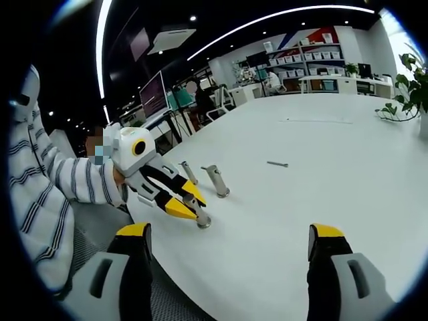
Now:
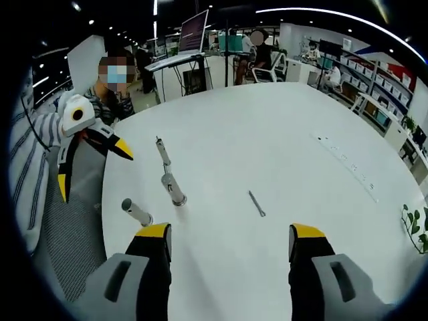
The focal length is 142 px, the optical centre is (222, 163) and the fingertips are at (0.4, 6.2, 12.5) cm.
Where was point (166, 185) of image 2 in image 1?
[213, 172]
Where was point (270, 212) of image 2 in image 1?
[290, 162]
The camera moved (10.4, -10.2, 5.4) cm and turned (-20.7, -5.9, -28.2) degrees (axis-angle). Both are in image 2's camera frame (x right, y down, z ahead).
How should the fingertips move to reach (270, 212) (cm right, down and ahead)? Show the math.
In image 1: (290, 162)
Lens distortion: small
With the camera's turn undone = (290, 162) rotated by (20.7, 5.9, 28.2) degrees = (315, 149)
Shift in y = 149 - 212 = -63 px
Pixels from centre = 149 - 163 = -14 px
Depth = (focal length · move down - pixels from centre · move ahead) / shift = (142 · (-10.2) - (-14) · 5.4) / (-63) = (-1448.4 - (-75.6)) / (-63) = -1372.8 / (-63) = 21.8 cm
Right of the camera ≈ 7.9 cm
Down from the camera ≈ 8.2 cm
From the fingertips = (right, down, depth) - fingertips = (7.9, 8.2, 21.8) - (0.4, 6.2, 12.5) = (7.5, 2.0, 9.3) cm
If I closed now, would that point be between the fingertips? no
